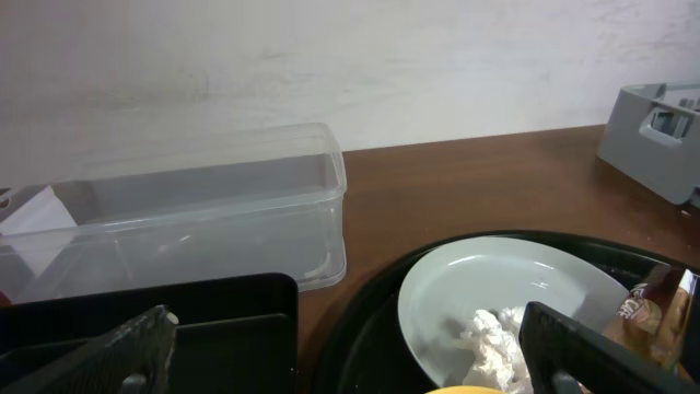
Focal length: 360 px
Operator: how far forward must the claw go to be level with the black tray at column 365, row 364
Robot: Approximately 11.2 centimetres.
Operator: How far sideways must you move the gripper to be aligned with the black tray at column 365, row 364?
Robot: Right: 1.1 centimetres.
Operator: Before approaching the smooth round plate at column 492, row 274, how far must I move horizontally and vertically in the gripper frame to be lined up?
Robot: Right: 13.1 centimetres and down: 13.6 centimetres.
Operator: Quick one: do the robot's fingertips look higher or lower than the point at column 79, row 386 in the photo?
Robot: Higher.
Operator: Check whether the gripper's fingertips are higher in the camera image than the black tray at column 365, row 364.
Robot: Yes.
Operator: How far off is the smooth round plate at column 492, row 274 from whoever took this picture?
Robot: Approximately 32.9 centimetres.
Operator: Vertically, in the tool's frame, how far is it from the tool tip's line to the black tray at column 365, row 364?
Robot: Down: 15.6 centimetres.
